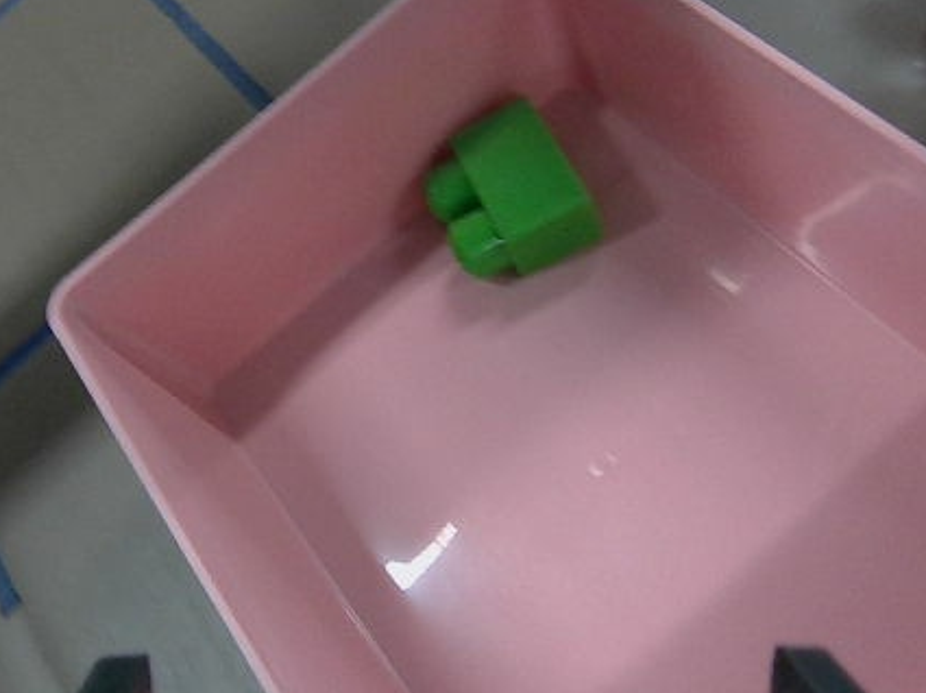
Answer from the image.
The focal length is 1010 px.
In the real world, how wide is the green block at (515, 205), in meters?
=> 0.057 m
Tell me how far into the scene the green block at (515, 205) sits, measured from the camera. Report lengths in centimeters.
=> 40.9 cm
